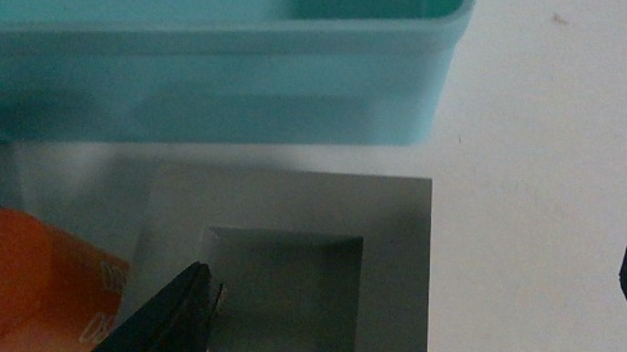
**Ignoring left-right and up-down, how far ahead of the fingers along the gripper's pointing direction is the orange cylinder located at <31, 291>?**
approx. 0.036 m

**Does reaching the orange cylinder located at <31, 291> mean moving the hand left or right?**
left

